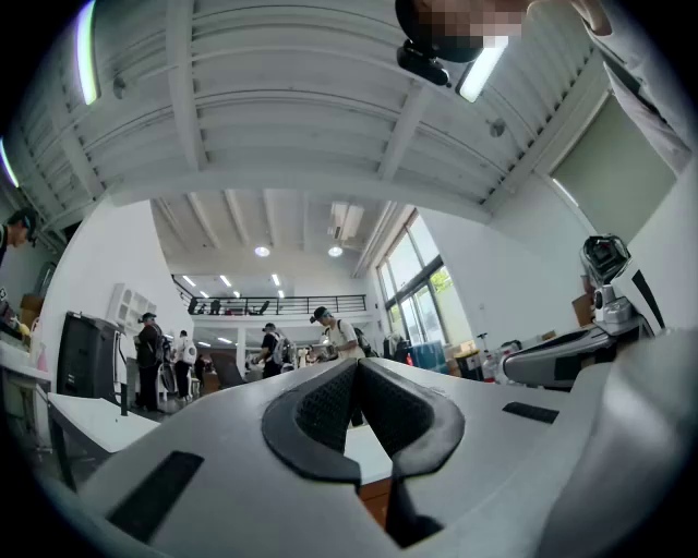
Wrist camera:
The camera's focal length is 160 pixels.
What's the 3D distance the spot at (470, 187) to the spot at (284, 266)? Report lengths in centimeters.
610
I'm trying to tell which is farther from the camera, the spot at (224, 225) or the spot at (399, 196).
spot at (224, 225)
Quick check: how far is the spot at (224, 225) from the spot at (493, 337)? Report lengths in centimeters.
761
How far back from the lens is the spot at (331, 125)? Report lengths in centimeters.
113
